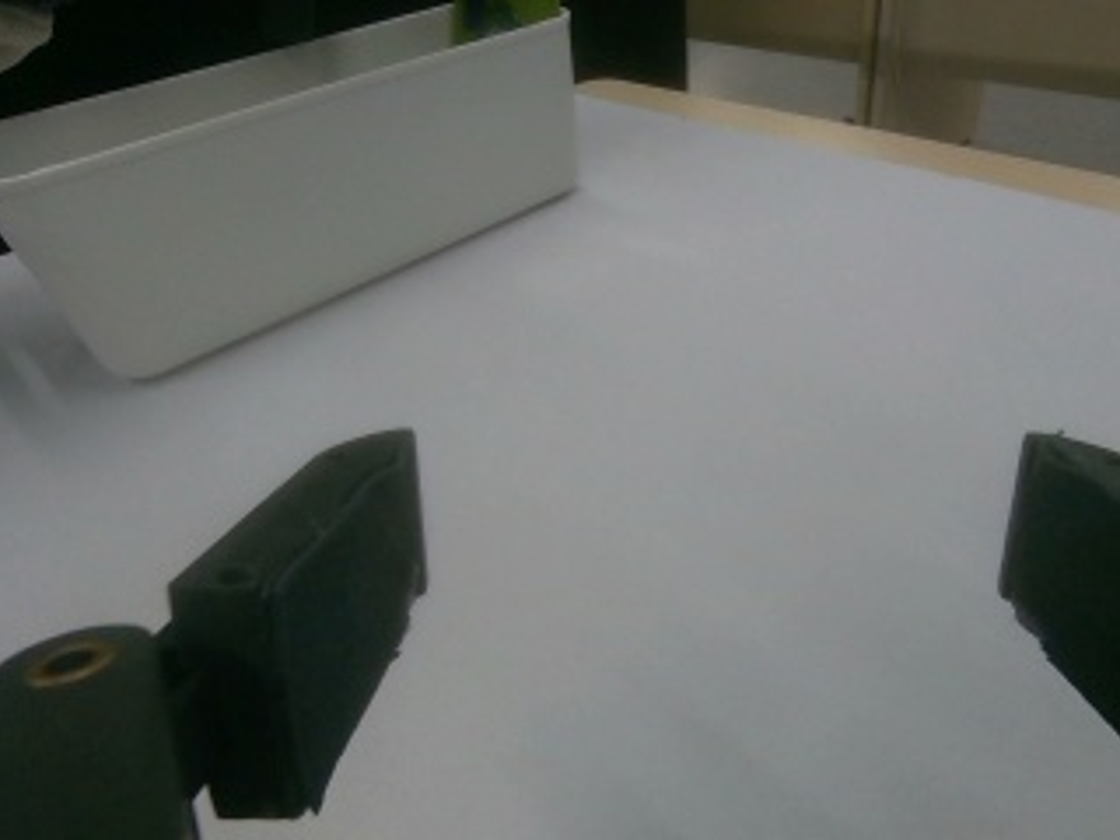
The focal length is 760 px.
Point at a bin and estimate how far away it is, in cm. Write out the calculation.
Pixel: (285, 159)
Opposite edges: (22, 262), (571, 119)
Apparent size = √((571 - 22)² + (262 - 119)²) = 567 px
Actual size ≈ 25.6 cm
Depth = focal length × actual size / apparent size = 760 × 25.6 / 567 = 34.3 cm
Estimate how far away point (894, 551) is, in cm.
22.4
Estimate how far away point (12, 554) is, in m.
0.258
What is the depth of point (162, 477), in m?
0.282
